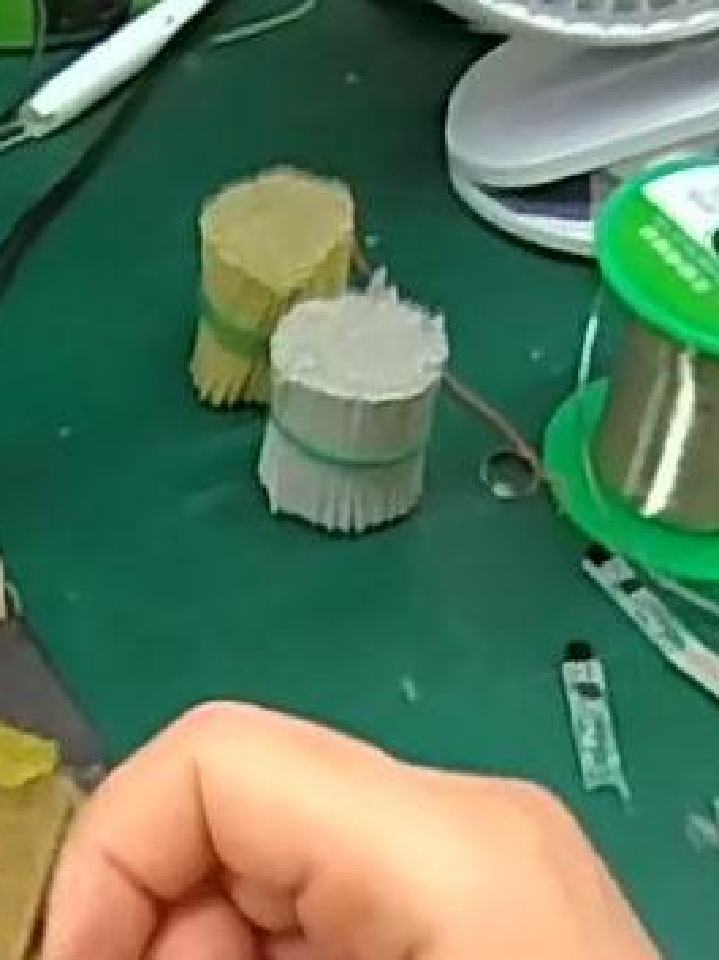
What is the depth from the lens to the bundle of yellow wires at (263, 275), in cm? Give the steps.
Edges: (277, 166), (263, 403)
Physical size parallel to the image plane ≈ 5.7 cm
Size in pixels = √((277 - 263)² + (403 - 166)²) = 237 px
Focal length ≈ 1780 px
Distance = focal length × physical size / size in pixels = 1780 × 5.7 / 237 = 42.8 cm
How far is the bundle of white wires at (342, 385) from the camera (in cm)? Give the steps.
Edges: (376, 270), (376, 528)
Physical size parallel to the image plane ≈ 5.8 cm
Size in pixels = 528 - 270 = 258 px
Distance = focal length × physical size / size in pixels = 1780 × 5.8 / 258 = 40.0 cm
